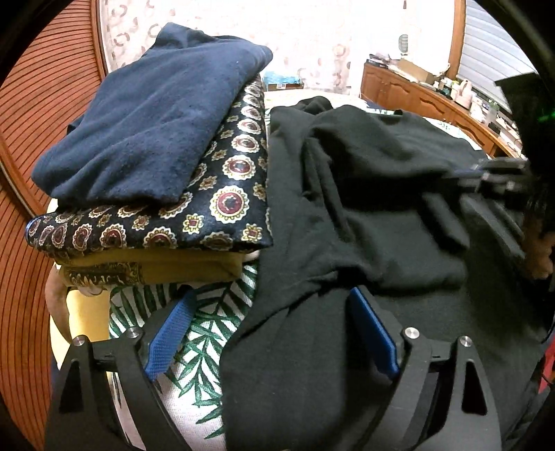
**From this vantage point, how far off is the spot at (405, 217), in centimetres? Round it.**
Its depth is about 15cm.

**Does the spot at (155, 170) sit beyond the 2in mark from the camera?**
yes

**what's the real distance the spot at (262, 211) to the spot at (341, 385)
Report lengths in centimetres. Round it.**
10cm

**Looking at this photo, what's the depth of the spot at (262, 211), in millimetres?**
Around 94mm.

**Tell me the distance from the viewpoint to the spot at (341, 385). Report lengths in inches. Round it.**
Estimated at 3in.

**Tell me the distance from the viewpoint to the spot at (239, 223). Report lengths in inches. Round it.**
Approximately 3in.

